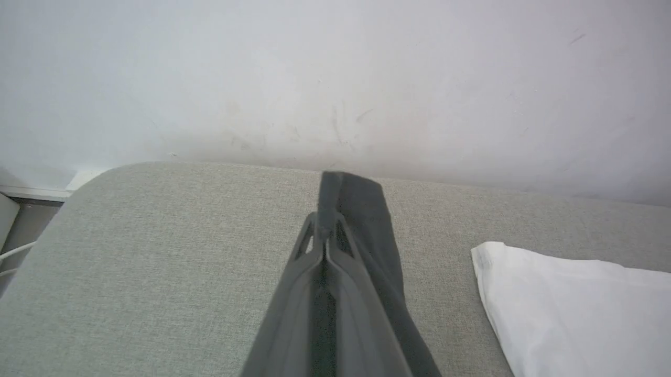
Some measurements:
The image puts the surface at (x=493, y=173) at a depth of 41 cm.
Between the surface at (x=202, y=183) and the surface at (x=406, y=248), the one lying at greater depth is the surface at (x=202, y=183).
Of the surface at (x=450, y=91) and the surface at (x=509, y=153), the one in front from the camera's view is the surface at (x=450, y=91).
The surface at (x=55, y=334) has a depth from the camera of 19 cm.
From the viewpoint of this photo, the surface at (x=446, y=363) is 19 cm away.
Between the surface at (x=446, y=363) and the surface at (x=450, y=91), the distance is 28 cm.
